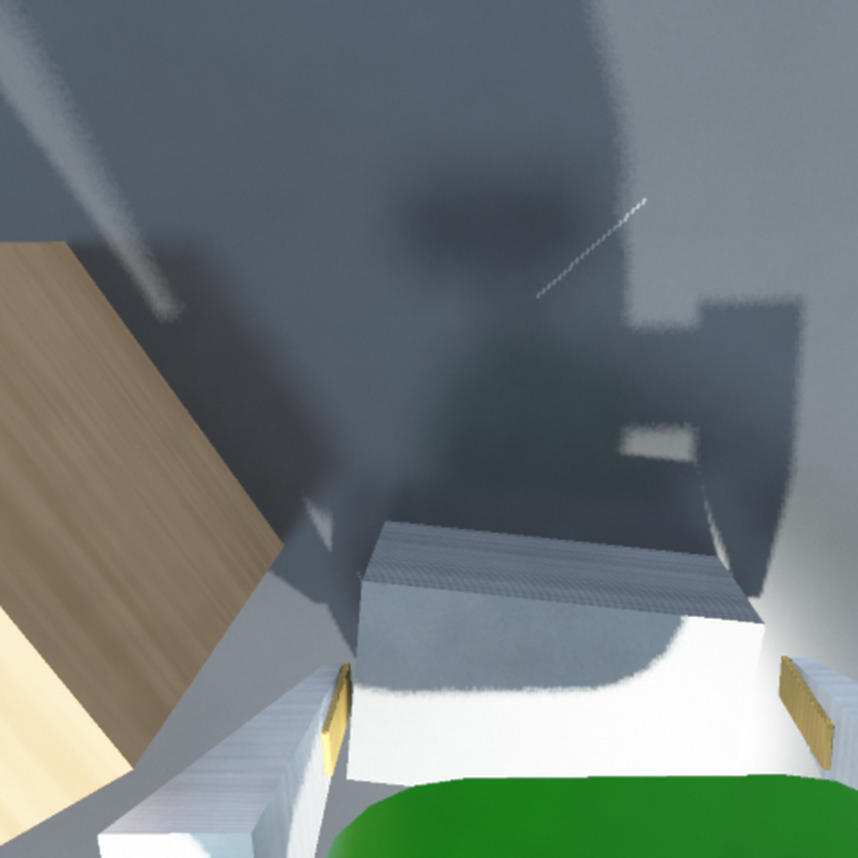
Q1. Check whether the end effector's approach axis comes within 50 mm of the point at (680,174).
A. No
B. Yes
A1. A

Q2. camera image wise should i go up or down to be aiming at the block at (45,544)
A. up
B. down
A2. A

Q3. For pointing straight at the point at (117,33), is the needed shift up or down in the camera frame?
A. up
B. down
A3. A

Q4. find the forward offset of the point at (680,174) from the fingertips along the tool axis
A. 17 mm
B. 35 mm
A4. A

